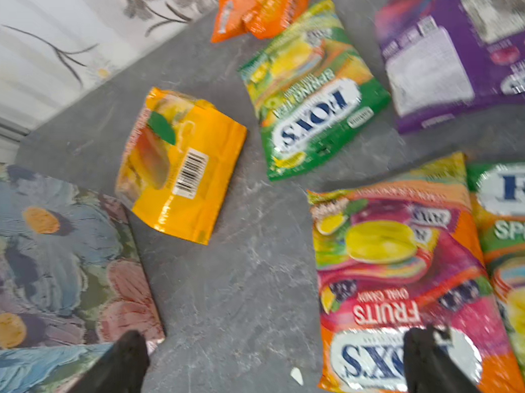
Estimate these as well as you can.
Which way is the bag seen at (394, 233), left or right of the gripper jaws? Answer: I'd say right.
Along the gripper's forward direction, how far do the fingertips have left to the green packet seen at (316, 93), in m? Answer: It's 0.261 m.
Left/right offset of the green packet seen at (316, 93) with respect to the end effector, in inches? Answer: Something like 1.8 in right.
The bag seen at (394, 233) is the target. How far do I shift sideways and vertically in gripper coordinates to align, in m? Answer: Shift 0.092 m right and 0.069 m down.
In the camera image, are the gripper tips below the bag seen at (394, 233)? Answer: Yes.
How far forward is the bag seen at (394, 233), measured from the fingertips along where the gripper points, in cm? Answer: 13.9 cm.
